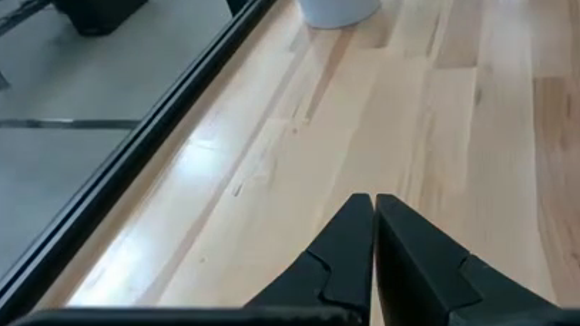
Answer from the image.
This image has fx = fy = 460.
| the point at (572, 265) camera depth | 8 inches |
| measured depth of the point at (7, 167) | 96 inches |
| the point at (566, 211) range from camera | 9 inches |
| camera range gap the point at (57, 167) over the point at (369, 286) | 89 inches |
